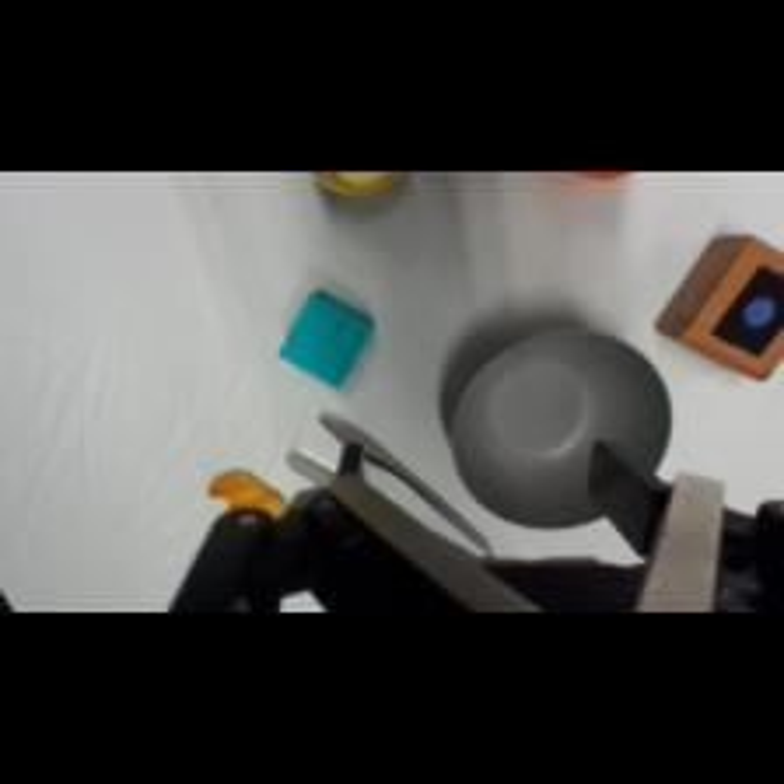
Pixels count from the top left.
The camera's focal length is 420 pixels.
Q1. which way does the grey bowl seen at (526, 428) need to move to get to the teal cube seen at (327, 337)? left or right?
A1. Left

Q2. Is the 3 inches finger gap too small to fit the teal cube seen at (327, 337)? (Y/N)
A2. N

